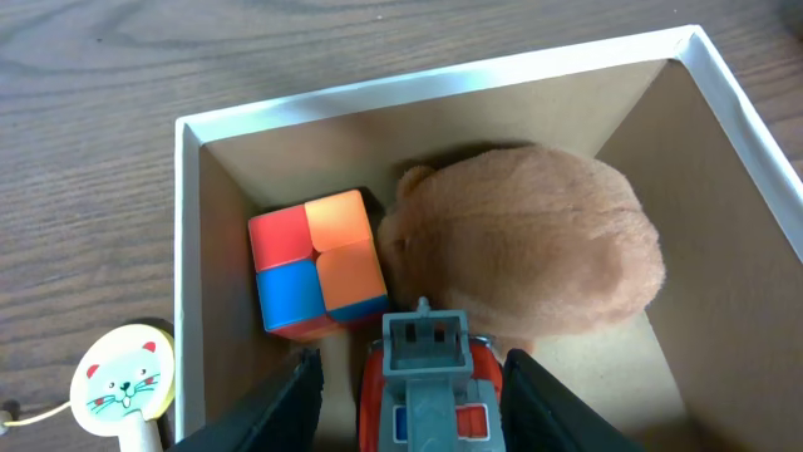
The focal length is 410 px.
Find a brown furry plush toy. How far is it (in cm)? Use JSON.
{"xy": [520, 236], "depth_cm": 13.1}
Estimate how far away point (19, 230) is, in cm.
23.3
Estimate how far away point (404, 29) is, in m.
0.282
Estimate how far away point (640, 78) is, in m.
0.163
